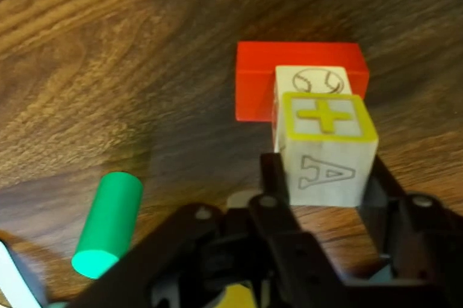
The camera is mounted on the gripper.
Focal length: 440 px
Q: The green cylinder at (109, 225) gets reached by a sideways scan starting at the image centre if the scan goes which way, left or right?
a: right
b: left
A: b
Q: If something struck the pale wooden block at (313, 79) on its left as seen in the photo, would the pale wooden block at (313, 79) move toward the edge or the middle of the frame?
a: the middle
b: the edge
A: b
Q: Going left to right through the image, is the orange block at (262, 55) the first of the orange block at (262, 55) and the green cylinder at (109, 225) you would count?
a: yes
b: no
A: b
Q: Sorting by position in the frame with the highest in the image listed first, which of the green cylinder at (109, 225) or the orange block at (262, 55) comes first?
a: the orange block
b: the green cylinder
A: a
Q: If you slide a card upward over the picture from the bottom, which of the orange block at (262, 55) or the green cylinder at (109, 225) disappears sooner?
a: the orange block
b: the green cylinder
A: b
Q: If the left and right halves of the photo were swapped, would the pale wooden block at (313, 79) end up in the left half?
a: yes
b: no
A: a
